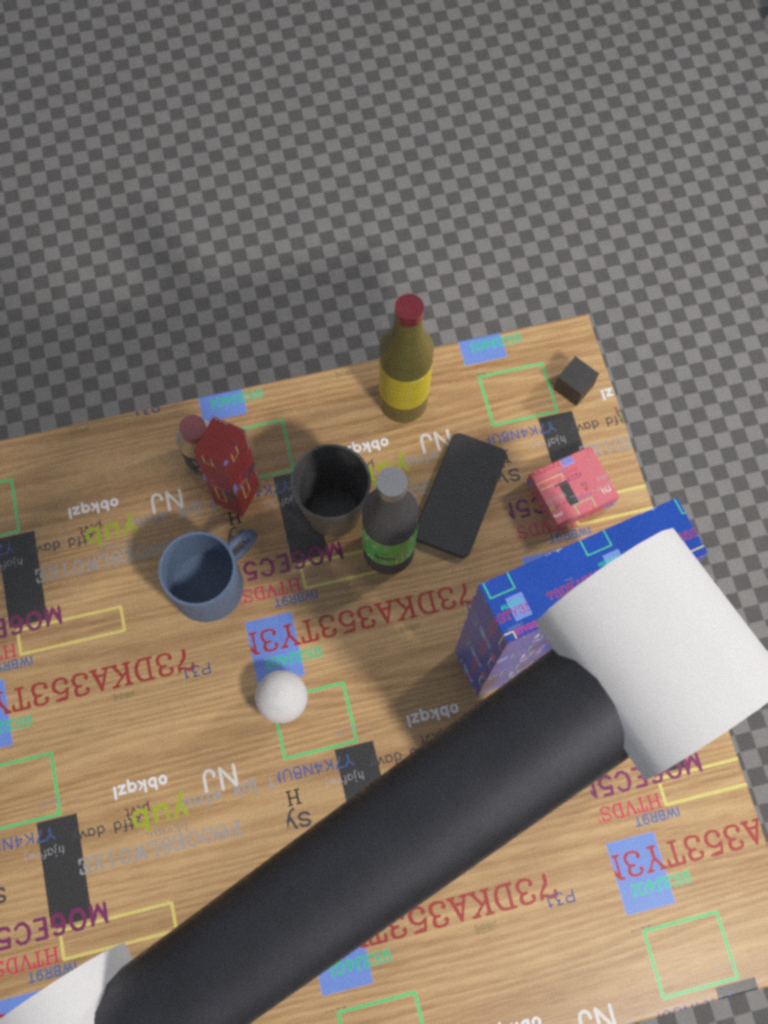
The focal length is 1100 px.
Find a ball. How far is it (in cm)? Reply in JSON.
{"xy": [281, 696], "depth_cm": 116.3}
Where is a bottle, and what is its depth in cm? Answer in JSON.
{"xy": [405, 363], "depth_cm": 118.3}
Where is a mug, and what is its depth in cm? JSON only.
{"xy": [204, 574], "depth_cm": 125.8}
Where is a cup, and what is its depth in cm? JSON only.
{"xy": [331, 488], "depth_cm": 129.2}
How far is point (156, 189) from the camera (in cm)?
229.5
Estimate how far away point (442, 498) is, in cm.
128.6
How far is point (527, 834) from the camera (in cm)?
117.5
